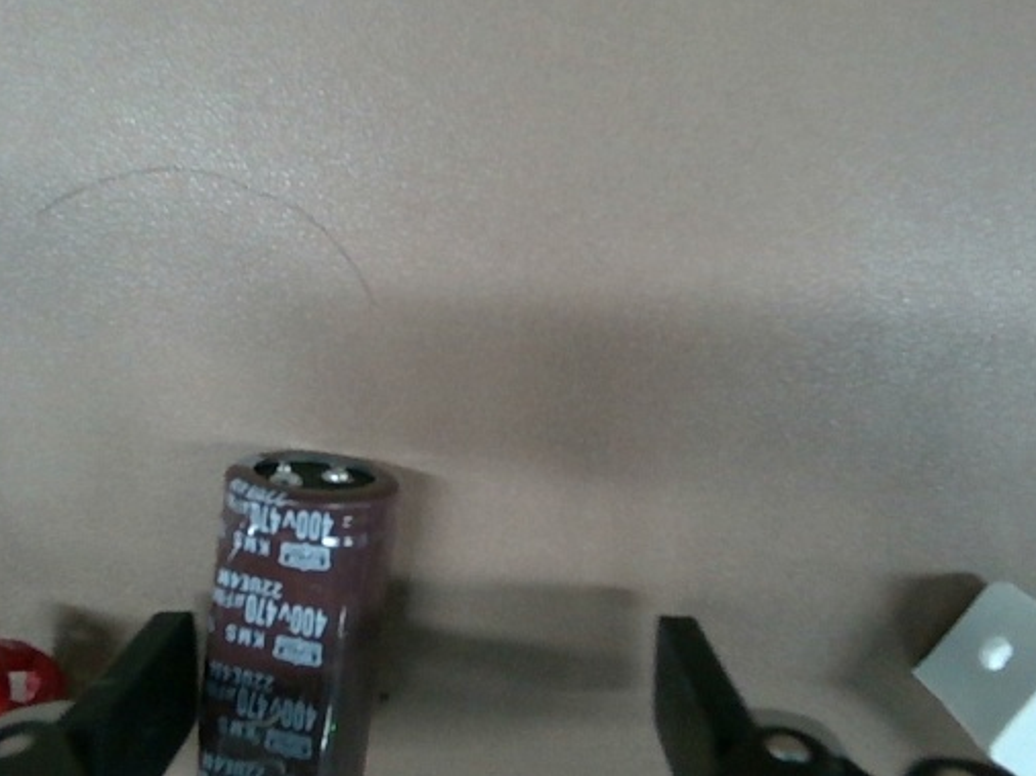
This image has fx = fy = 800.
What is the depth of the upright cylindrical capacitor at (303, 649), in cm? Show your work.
True span ≈ 3.0 cm
Edge pixels: (202, 637), (379, 659)
Apparent span = √((379 - 202)² + (659 - 637)²) = 178 px
Depth = focal length · true span / apparent span = 800 · 3.0 / 178 = 13.5 cm
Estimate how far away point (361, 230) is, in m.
0.148
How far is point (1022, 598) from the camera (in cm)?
14.4
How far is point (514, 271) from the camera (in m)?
0.149
